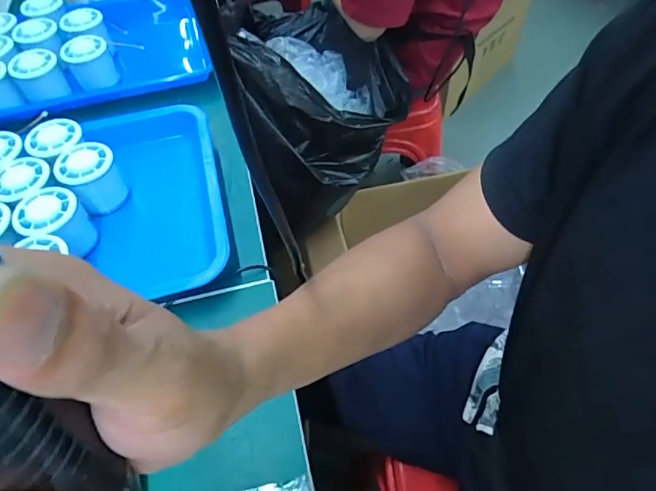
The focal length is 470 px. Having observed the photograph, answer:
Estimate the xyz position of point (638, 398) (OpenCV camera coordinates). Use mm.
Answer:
(149, 73, 228)

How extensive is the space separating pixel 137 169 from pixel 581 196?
494 millimetres

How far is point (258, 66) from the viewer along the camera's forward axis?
696 mm

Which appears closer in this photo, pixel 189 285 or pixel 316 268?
pixel 189 285

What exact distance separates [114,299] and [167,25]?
785 mm

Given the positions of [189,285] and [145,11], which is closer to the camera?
[189,285]

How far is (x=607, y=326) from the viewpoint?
23.8 cm

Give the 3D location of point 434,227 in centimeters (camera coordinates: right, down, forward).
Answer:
(8.2, -1.5, 35.6)

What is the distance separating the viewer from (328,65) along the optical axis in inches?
36.00

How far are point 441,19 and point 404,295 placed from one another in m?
0.66

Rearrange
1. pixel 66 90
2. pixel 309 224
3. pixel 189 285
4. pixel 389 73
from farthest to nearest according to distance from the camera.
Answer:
1. pixel 309 224
2. pixel 389 73
3. pixel 66 90
4. pixel 189 285

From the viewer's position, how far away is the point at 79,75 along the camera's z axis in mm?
608

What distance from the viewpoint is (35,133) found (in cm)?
49.9

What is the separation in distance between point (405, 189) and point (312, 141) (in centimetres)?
31.5

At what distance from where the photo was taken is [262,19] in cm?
108.9

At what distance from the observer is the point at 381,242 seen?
0.34 meters

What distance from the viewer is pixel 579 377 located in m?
0.27

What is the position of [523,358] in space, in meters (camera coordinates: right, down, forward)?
(0.139, 0.080, 0.335)

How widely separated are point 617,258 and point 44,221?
0.46m

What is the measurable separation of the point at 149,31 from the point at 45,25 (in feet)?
0.69

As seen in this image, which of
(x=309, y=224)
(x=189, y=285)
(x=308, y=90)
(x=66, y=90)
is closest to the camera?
(x=189, y=285)

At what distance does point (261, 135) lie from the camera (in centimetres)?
78.0
